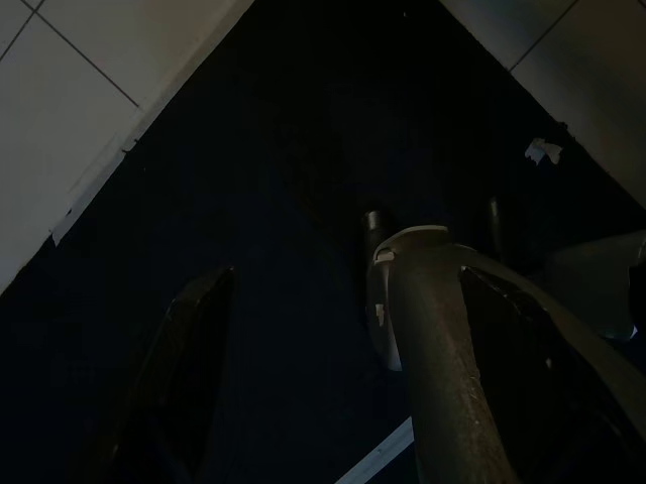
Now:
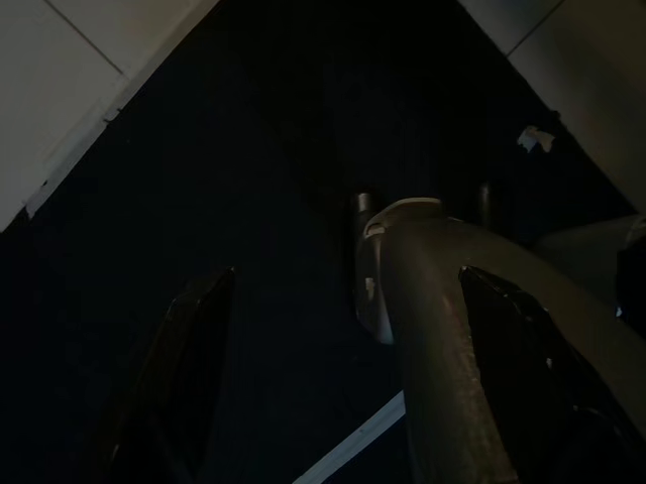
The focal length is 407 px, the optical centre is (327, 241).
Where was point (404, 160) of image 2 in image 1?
[411, 178]
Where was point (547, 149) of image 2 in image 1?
[555, 161]
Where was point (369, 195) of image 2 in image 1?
[379, 212]
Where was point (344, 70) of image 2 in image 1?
[349, 93]
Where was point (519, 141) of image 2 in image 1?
[526, 154]
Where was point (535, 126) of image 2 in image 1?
[542, 138]
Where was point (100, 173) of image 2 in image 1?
[119, 201]
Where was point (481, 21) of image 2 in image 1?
[483, 39]
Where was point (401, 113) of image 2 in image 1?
[406, 132]
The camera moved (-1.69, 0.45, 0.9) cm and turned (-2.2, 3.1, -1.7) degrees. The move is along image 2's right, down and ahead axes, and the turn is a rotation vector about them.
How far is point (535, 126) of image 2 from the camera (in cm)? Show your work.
In image 1: (542, 138)
Lens distortion: small
With the camera's turn undone = (542, 138) rotated by (2.2, -3.1, 1.7) degrees = (520, 130)
Disparity in x = 520 − 535 = -15 px
Pixels from centre = 520 − 327 = 193 px
Depth = (focal length × move right − pixels from centre × move ahead) ÷ disparity = (407 × (-1.69) − 193 × 0.9) ÷ (-15) = (-687.83 − 173.7) ÷ (-15) = -861.53 ÷ (-15) = 57.4 cm
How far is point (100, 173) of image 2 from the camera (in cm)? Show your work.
In image 1: (119, 201)
Lens distortion: small
With the camera's turn undone = (119, 201) rotated by (2.2, -3.1, 1.7) degrees = (91, 177)
Disparity in x = 91 − 100 = -9 px, too small to triangulate
Depth by eye ≈ 58.9 cm
